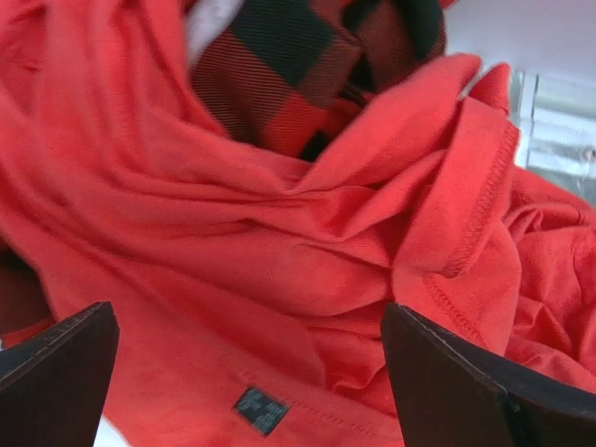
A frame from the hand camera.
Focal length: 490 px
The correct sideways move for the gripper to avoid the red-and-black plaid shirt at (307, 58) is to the left.
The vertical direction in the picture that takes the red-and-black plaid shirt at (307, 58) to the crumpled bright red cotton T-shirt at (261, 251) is down.
